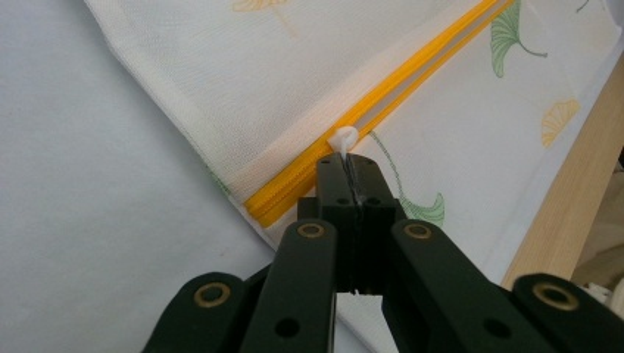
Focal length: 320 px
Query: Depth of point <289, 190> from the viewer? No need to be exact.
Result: about 12 centimetres
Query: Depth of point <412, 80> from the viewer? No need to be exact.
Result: about 17 centimetres
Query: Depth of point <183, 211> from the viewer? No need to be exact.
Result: about 11 centimetres
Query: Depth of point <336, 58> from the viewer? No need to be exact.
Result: about 15 centimetres
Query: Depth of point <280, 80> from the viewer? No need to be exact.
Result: about 14 centimetres
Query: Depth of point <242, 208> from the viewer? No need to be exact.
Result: about 11 centimetres
